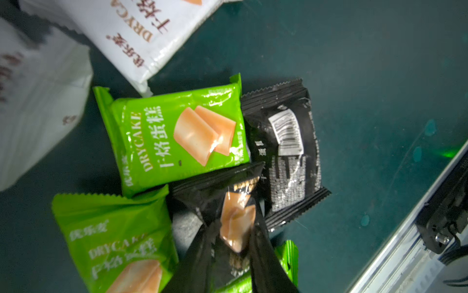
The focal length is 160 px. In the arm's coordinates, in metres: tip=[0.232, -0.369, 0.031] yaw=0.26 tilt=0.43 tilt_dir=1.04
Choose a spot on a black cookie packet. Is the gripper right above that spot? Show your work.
Black cookie packet: pixel (238, 217)
Spot straight below the gripper: (232, 235)
Error right in the image ≈ 0.001 m
Error up in the image ≈ 0.015 m
Image right, in the arm's axes = (cos(yaw), sin(yaw)) = (cos(0.26), sin(0.26)) = (0.966, 0.257)
Image up, in the arm's axes = (-sin(yaw), cos(yaw)) = (-0.257, 0.966)
Move = error right · image right + error up · image up = 0.001 · (0.966, 0.257) + 0.015 · (-0.257, 0.966) = (-0.003, 0.015) m
Goal = tip + move = (0.232, -0.369) + (-0.003, 0.015) = (0.229, -0.354) m
Distance to move = √((-0.003)² + 0.015²) = 0.015 m
Lined up (within 0.02 m)? 0.015 < 0.02, so yes
